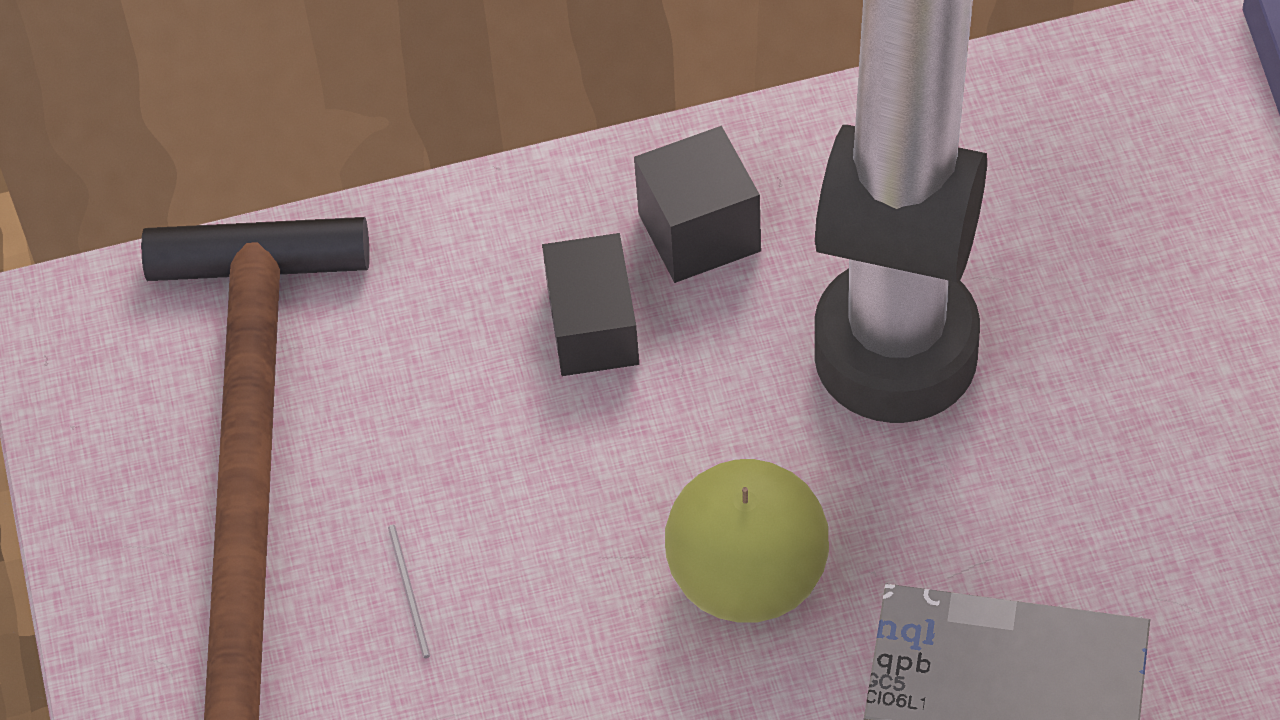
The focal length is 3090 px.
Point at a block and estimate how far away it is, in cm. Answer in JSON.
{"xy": [698, 204], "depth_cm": 149.7}
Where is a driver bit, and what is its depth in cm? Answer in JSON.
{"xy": [409, 591], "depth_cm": 143.4}
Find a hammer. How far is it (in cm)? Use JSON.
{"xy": [247, 415], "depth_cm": 146.6}
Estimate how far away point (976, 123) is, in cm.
157.6
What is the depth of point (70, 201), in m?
2.072
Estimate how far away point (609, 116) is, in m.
2.150
